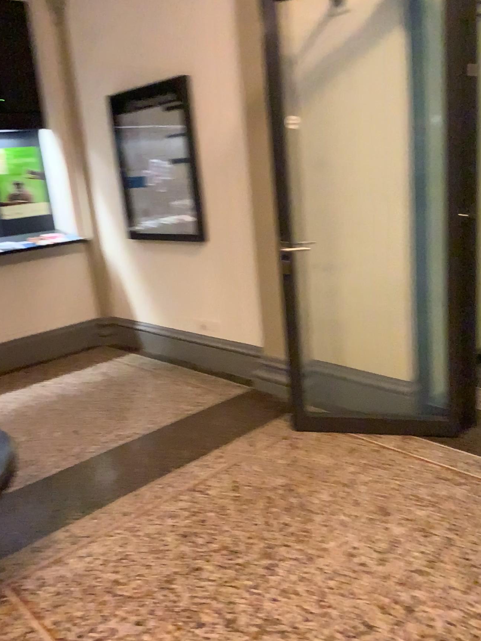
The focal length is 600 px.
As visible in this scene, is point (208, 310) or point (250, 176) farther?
point (208, 310)

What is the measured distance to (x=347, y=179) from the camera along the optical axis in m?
3.25

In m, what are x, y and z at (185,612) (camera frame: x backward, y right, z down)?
(-2.04, -0.19, 1.00)

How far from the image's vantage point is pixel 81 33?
4.82 m

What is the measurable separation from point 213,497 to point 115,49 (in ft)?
11.3

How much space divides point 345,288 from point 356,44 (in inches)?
51.1

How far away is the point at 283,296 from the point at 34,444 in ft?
5.53

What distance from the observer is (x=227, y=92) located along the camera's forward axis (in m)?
3.75

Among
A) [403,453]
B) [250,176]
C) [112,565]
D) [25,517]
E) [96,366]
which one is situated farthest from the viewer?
[96,366]

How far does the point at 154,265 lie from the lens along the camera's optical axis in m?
4.79

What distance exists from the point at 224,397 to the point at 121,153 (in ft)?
7.15

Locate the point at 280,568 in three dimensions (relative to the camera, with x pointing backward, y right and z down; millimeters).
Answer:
(-2216, 150, 917)

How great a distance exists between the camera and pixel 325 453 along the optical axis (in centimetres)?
305

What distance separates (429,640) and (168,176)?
341 cm

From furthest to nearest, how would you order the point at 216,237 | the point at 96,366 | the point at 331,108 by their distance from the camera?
the point at 96,366, the point at 216,237, the point at 331,108

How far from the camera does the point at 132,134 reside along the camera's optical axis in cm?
455

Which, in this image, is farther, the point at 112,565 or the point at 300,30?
the point at 300,30

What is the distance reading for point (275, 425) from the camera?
3446 mm

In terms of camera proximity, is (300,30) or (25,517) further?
(300,30)

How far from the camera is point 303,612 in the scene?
1.99 meters

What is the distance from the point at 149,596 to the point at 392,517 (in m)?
1.02

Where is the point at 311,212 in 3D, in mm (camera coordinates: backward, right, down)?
(-3501, 420, -638)

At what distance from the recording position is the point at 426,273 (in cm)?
307
